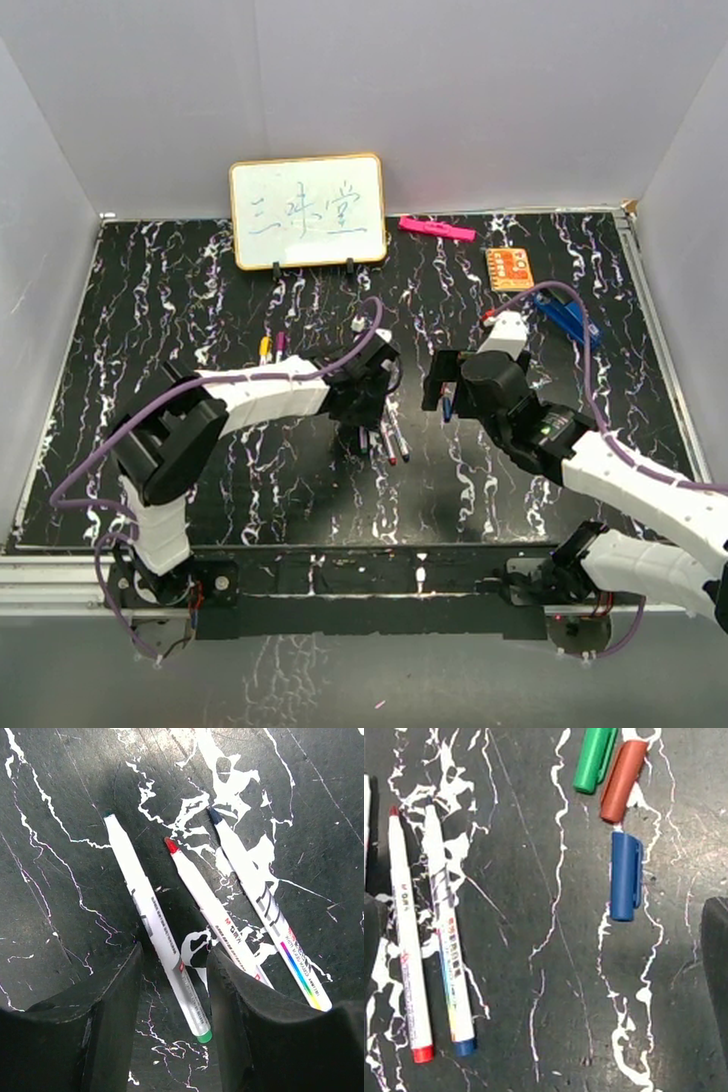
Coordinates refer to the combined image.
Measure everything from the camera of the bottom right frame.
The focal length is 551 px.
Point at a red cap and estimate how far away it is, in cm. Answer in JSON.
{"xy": [622, 780], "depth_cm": 26.5}
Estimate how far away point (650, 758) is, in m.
0.275
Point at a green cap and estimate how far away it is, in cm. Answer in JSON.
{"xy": [597, 749], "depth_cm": 27.2}
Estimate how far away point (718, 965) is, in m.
0.133
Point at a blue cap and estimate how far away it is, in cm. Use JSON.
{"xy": [626, 875], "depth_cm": 26.0}
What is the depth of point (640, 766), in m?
0.269
